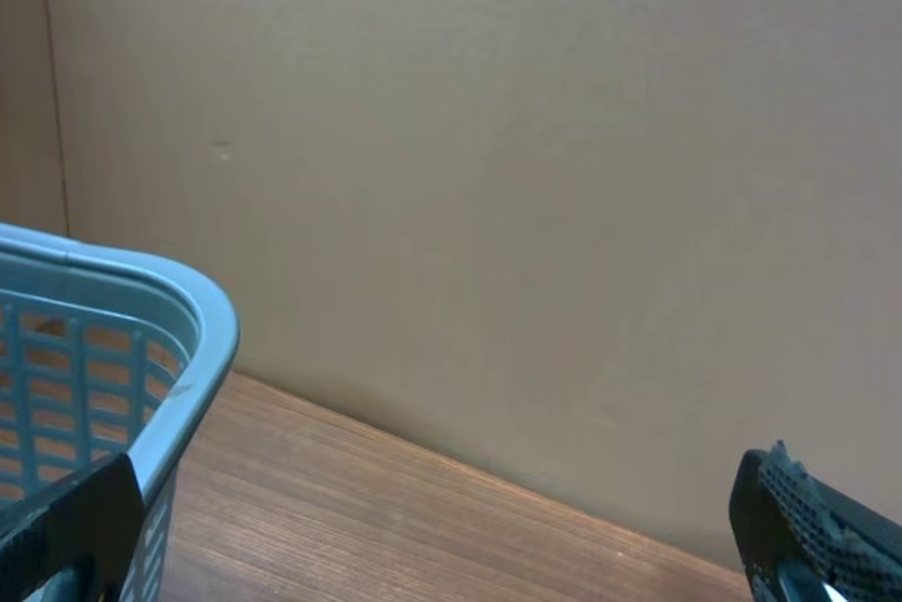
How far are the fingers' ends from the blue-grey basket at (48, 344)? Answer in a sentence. The blue-grey basket at (48, 344) lies roughly 12.5 in from the fingertips.
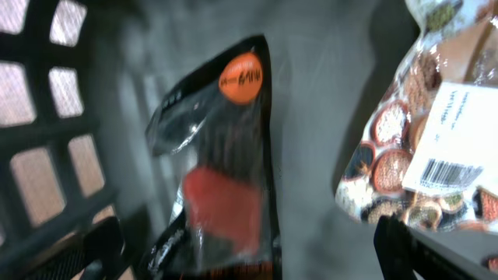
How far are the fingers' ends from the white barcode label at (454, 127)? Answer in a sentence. The white barcode label at (454, 127) lies roughly 3.9 in from the fingertips.
